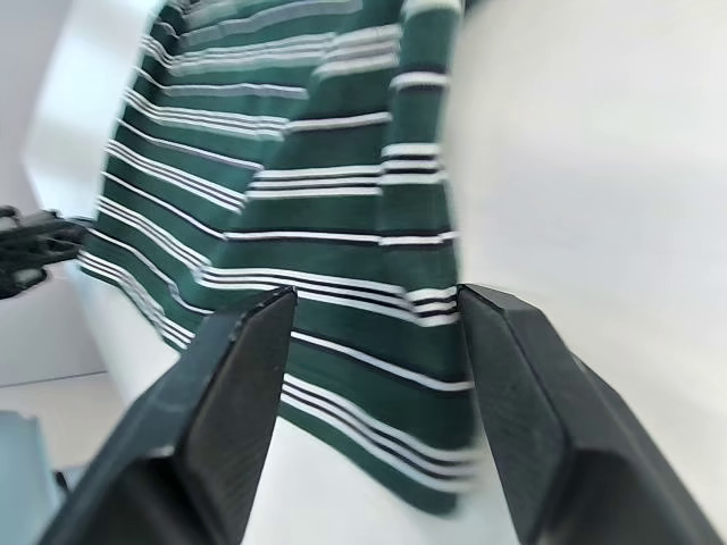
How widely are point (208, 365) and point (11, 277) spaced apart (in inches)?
11.98

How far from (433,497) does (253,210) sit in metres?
0.13

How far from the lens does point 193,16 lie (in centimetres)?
23.3

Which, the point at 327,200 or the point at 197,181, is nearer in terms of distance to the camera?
the point at 327,200

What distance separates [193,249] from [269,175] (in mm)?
79

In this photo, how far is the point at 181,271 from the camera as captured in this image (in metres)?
0.19

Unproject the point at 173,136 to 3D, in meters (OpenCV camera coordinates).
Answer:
(-0.140, -0.107, 0.247)

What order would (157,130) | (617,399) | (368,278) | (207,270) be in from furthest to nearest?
(157,130) → (207,270) → (368,278) → (617,399)

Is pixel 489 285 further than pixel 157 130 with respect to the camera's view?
No

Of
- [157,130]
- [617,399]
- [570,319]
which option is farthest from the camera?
[157,130]

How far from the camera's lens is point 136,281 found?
0.742ft

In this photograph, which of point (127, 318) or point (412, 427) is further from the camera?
point (127, 318)

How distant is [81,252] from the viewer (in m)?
0.26

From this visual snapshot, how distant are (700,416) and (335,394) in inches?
3.51

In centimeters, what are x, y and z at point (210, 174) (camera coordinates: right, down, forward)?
(-8.8, -6.3, 19.4)

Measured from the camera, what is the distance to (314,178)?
0.448 feet

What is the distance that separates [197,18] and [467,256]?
0.26 meters

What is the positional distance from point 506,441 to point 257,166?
152mm

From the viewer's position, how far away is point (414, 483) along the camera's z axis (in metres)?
0.09

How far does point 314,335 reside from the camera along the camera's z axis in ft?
0.41

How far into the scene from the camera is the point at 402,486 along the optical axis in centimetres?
9.6

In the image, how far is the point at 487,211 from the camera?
9.5 cm

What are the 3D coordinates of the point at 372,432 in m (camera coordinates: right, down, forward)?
(0.001, 0.046, 0.109)
